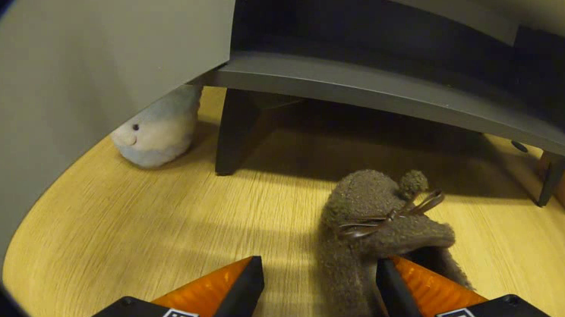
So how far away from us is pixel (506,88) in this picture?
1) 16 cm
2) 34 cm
2)
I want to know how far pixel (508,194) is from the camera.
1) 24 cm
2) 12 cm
1)
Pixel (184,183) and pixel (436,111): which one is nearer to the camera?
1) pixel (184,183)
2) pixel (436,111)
2)
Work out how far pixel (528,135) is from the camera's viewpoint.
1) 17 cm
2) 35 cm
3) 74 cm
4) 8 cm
1)
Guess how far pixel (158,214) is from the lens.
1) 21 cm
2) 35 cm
1)
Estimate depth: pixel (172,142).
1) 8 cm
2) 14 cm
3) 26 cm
3)
